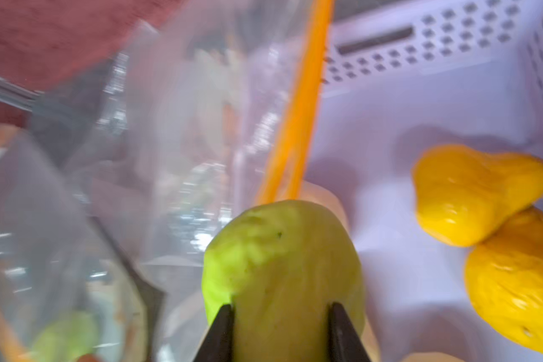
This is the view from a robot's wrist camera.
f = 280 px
Hey, is the hand aimed at the green pear at (279,252) to within about 0.97 centimeters? no
how far in front of the tool tip is the green pear at (279,252), along the approach Around 0.9 centimeters to go.
